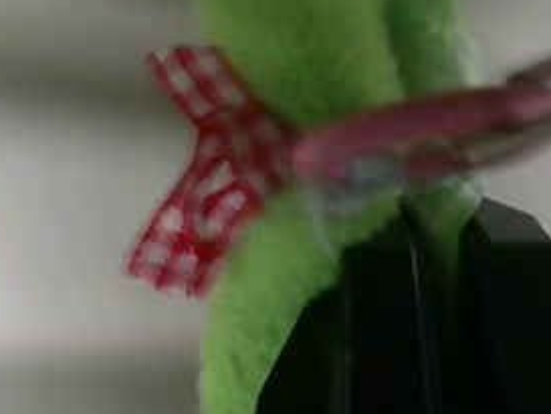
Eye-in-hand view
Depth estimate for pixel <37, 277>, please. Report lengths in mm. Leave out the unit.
101
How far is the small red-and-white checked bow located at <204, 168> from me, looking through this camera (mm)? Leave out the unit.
93
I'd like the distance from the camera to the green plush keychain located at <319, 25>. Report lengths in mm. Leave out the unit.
87
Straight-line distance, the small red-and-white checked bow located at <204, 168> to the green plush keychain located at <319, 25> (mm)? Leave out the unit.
21
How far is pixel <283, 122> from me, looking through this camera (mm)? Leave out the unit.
89
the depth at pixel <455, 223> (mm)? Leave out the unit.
83
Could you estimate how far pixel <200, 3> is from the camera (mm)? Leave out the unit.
93
